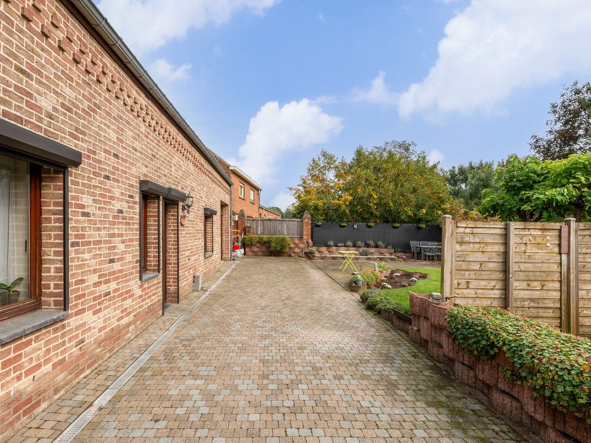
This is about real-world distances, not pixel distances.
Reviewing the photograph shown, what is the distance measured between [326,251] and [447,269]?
43.6 feet

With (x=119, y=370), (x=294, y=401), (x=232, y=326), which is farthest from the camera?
(x=232, y=326)

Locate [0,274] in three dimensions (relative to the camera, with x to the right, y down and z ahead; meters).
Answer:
(-2.83, 0.51, 2.76)

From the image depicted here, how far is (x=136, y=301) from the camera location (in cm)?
486

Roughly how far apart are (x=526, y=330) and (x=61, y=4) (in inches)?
231

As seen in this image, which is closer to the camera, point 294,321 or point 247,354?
point 247,354

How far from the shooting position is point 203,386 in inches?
128

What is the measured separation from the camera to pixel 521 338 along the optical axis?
2.72 meters

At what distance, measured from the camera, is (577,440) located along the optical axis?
2186mm

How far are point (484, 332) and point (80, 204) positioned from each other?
482 cm

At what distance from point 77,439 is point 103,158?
10.6ft

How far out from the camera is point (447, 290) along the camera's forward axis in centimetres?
420

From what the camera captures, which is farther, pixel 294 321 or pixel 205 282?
pixel 205 282

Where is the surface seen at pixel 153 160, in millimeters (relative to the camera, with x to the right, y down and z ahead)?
(-2824, -1205, 5727)

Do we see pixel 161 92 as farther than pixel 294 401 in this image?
Yes

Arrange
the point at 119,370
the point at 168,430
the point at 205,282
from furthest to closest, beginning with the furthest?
the point at 205,282 → the point at 119,370 → the point at 168,430

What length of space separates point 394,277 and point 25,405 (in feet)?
31.9

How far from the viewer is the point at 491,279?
4.32 meters

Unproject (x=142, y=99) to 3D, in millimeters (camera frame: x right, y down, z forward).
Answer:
(-2740, -2188, 5153)

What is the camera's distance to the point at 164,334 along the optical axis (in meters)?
4.88

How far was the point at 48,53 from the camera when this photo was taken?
2.93 m

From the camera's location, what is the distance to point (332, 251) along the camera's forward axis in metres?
17.5

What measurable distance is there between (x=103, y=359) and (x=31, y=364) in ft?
4.20
